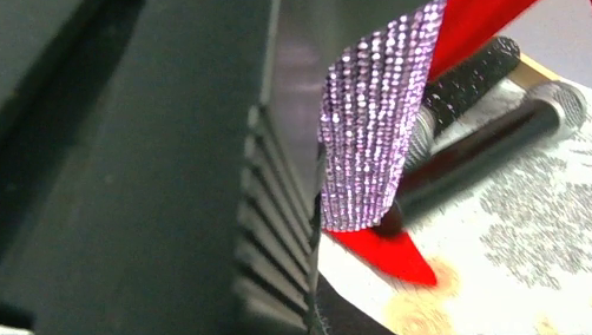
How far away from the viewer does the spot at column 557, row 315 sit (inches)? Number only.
12.2

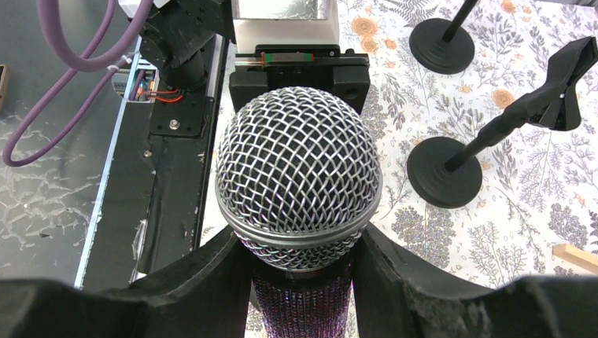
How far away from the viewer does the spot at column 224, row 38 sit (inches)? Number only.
22.5

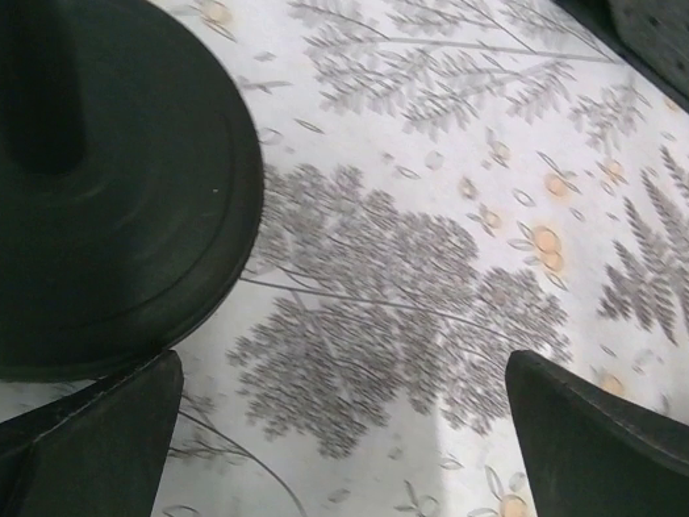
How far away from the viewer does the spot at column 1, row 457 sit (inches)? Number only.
2.9

